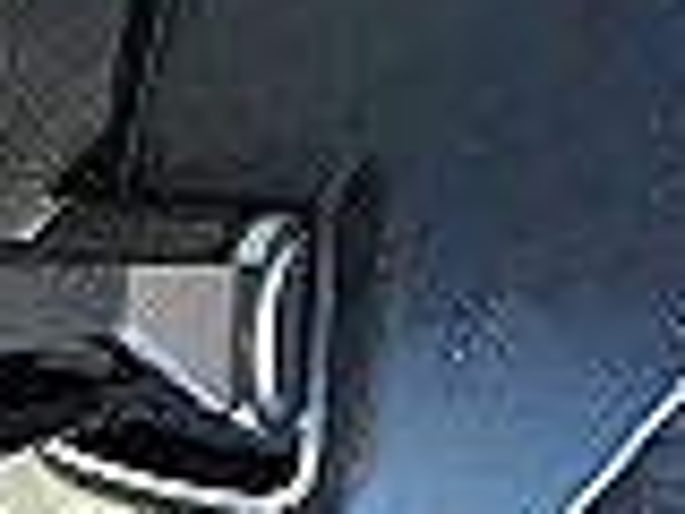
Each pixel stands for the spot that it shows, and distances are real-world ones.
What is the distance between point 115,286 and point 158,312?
2.9cm

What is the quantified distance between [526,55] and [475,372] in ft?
0.60

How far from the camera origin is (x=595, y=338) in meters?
0.41

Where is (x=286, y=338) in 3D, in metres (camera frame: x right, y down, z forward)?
(-0.030, 0.043, 0.401)

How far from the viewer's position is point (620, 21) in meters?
0.42

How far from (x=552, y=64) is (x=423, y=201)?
0.344 ft

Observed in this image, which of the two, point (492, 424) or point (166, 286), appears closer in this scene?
point (166, 286)

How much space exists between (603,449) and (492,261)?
0.11 m

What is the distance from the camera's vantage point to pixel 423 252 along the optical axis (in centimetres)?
44.5

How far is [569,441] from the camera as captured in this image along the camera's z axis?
0.41 metres

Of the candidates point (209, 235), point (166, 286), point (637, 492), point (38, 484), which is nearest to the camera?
point (166, 286)

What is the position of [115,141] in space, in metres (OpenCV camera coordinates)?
(-0.169, -0.086, 0.537)

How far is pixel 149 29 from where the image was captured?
555 millimetres

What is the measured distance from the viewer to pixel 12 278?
24.7 cm

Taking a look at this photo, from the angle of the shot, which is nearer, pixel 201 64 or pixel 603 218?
pixel 603 218

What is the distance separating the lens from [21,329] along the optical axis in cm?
25.3

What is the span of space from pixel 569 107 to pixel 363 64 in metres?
0.12

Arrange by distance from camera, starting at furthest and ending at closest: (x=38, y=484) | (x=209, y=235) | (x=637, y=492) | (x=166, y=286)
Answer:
1. (x=637, y=492)
2. (x=38, y=484)
3. (x=209, y=235)
4. (x=166, y=286)

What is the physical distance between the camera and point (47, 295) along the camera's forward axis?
10.39 inches

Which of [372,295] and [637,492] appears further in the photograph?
[637,492]

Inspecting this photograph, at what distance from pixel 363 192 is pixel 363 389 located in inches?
4.63

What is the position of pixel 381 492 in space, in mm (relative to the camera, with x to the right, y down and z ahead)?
(20, 133, 437)

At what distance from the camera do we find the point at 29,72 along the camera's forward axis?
1.841 feet
